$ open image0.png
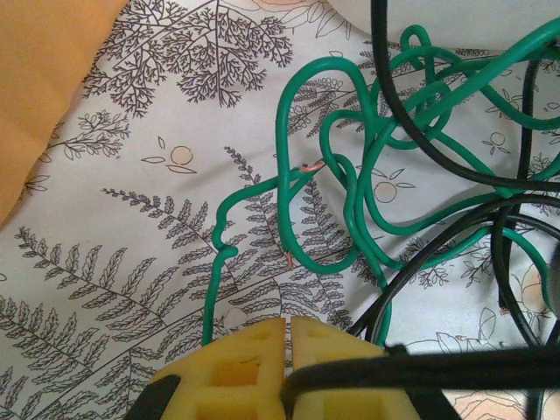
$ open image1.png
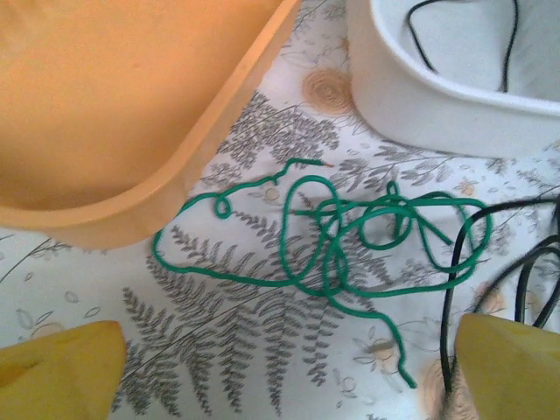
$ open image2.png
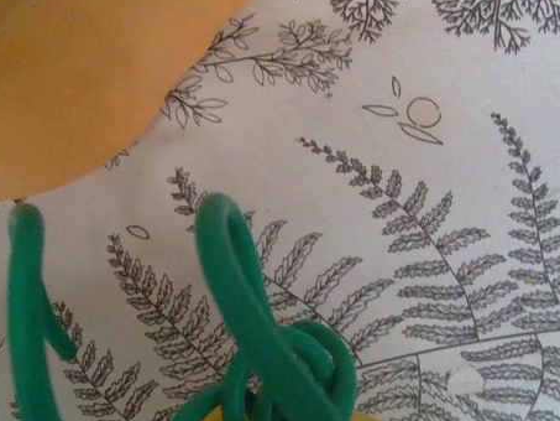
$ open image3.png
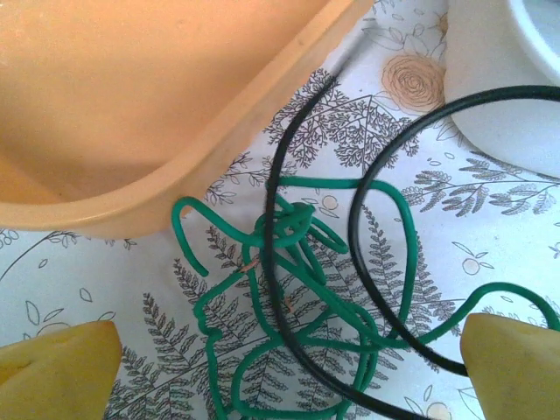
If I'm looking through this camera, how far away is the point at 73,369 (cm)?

7.6

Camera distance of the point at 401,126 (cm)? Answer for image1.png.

20.1

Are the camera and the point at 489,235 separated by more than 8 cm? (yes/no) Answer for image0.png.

yes

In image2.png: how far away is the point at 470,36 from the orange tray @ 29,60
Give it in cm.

9.5

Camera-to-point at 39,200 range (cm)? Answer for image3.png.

13.6

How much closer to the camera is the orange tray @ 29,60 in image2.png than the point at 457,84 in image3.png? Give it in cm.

10.8

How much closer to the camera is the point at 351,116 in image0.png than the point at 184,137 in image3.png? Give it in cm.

3.5

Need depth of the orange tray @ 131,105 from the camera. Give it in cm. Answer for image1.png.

19.8

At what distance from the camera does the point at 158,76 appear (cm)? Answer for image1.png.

21.0

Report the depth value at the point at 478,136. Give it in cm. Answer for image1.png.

19.8

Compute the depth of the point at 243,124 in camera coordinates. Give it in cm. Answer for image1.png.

21.1

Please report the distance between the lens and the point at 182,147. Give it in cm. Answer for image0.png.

11.9

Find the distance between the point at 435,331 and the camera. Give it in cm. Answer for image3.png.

14.6

